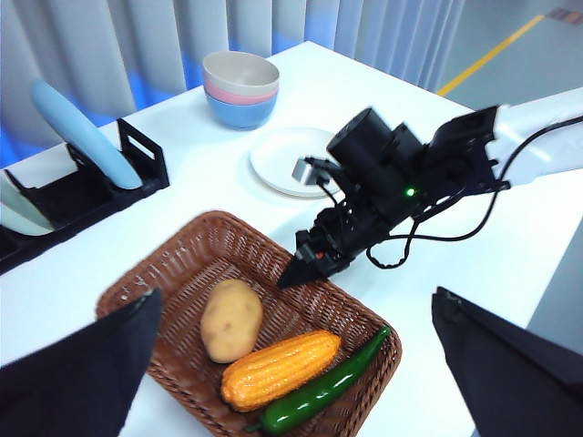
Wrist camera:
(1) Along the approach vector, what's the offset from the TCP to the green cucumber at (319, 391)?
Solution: 9 inches
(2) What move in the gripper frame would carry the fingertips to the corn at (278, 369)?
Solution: left by 1 inch, down by 9 inches, forward by 9 inches
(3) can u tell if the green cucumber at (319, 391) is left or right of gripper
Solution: right
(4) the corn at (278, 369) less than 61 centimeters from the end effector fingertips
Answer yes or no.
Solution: yes
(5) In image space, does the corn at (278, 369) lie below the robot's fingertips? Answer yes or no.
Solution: yes
